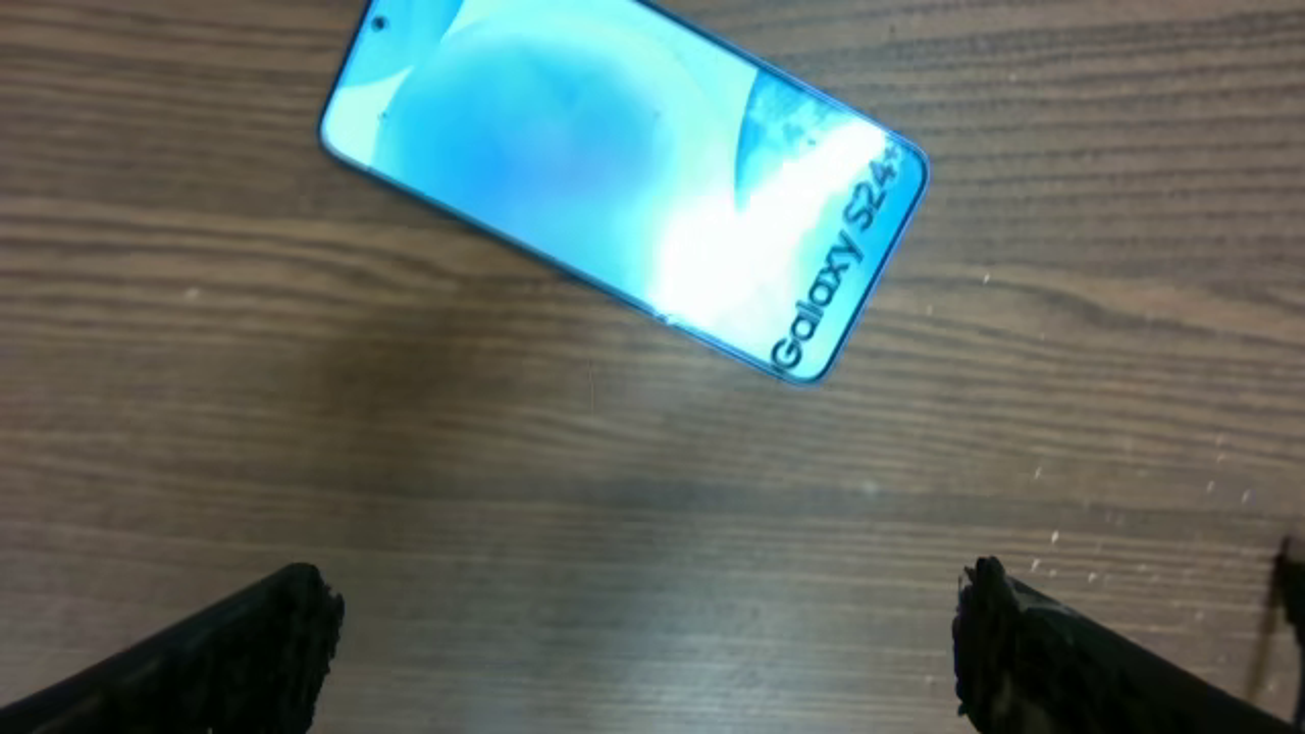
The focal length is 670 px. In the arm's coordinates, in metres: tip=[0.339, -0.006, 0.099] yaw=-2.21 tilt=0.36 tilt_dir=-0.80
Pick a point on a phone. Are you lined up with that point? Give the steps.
Phone: pixel (567, 119)
Spot straight below the gripper: (631, 442)
Gap right in the image ≈ -0.017 m
Gap up in the image ≈ 0.092 m
Image right, in the arm's axes = (cos(yaw), sin(yaw)) = (cos(-2.21), sin(-2.21)) = (-0.597, -0.803)
Image up, in the arm's axes = (-sin(yaw), cos(yaw)) = (0.803, -0.597)
Move = gap right × image right + gap up × image up = -0.017 × (-0.597, -0.803) + 0.092 × (0.803, -0.597) = (0.084, -0.041) m
Goal = tip + move = (0.339, -0.006) + (0.084, -0.041) = (0.423, -0.047) m
Length of the move = √(0.084² + (-0.041)²) = 0.093 m
Lined up (within 0.02 m)? 0.093 ≥ 0.02, so no
